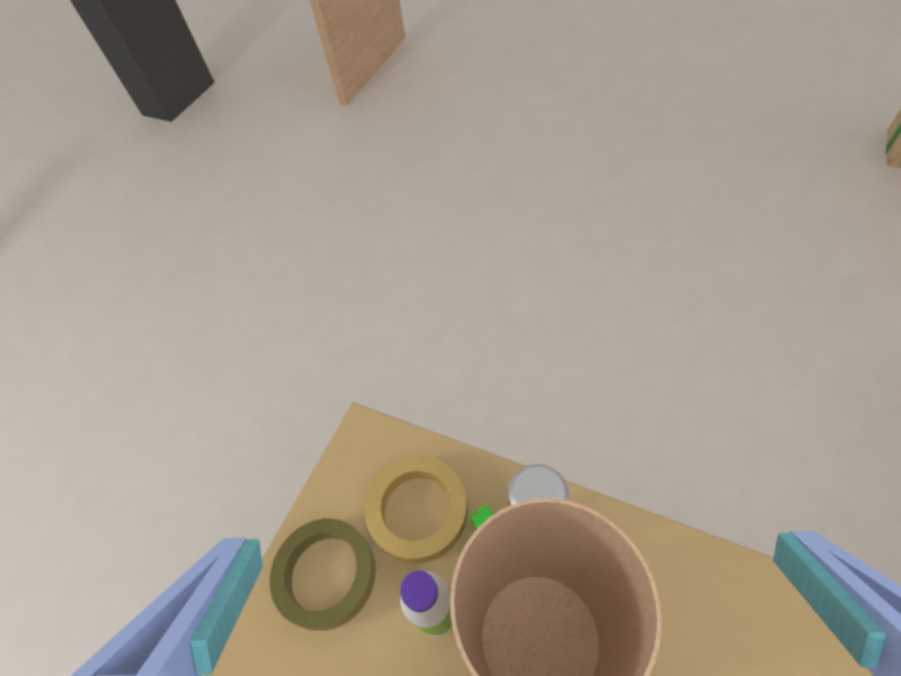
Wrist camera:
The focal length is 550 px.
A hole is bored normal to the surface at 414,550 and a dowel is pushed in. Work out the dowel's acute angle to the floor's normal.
0°
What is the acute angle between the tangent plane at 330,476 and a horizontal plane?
0°
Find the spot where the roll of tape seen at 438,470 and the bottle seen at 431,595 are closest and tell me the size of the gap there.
2.8cm
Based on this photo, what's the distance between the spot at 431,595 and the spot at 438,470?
18.0cm
